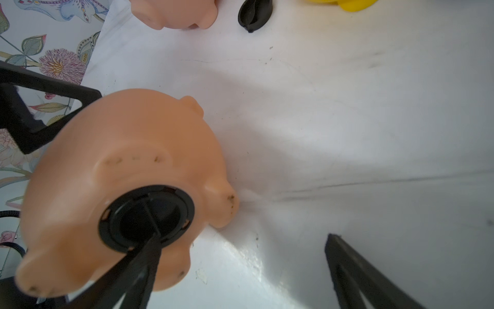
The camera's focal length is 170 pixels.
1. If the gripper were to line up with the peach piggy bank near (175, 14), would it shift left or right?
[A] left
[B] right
[A]
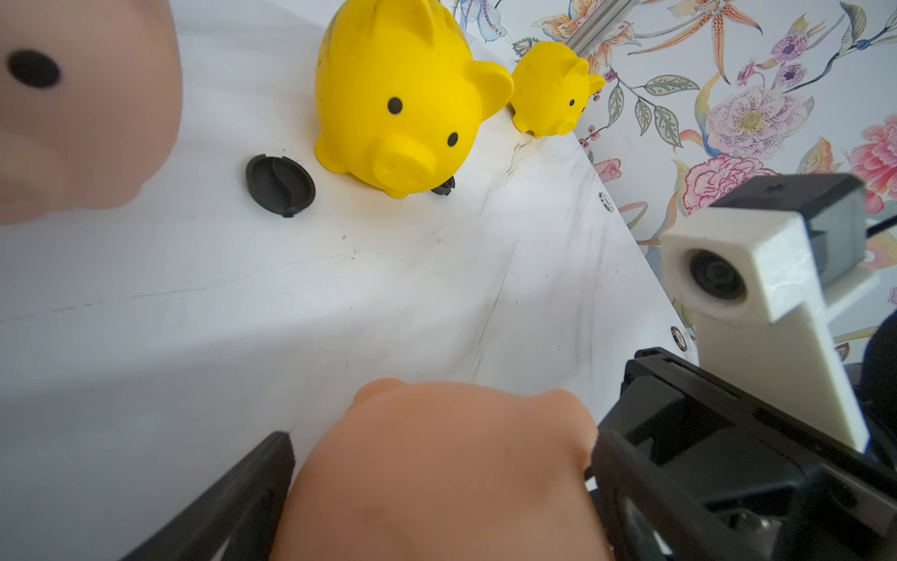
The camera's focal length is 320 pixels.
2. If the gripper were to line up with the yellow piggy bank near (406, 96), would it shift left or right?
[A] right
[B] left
[B]
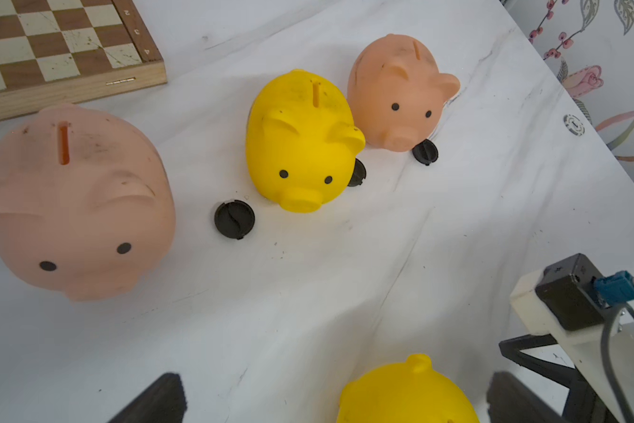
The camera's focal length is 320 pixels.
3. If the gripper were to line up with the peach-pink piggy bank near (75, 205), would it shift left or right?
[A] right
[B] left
[B]
